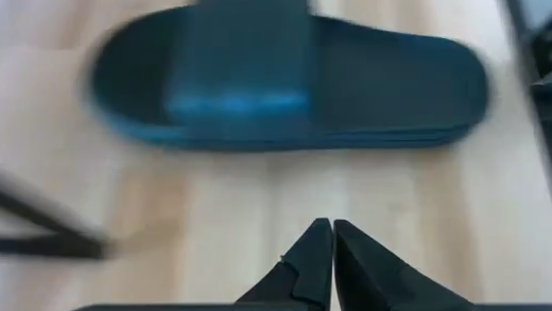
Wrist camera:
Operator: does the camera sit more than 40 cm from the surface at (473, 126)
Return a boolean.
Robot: False
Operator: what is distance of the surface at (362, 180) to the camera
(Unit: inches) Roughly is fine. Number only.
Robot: 8
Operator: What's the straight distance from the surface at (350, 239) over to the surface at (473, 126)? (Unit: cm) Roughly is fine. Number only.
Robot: 15
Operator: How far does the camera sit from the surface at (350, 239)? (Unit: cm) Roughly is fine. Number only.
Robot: 9
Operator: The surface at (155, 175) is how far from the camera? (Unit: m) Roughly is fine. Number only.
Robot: 0.20
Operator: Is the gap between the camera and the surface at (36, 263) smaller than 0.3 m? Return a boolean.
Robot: True
